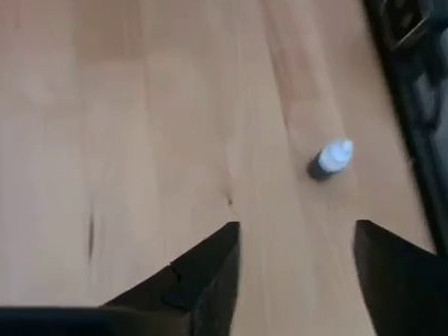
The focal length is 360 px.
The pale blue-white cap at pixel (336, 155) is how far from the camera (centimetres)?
22
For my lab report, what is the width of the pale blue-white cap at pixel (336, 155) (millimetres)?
17
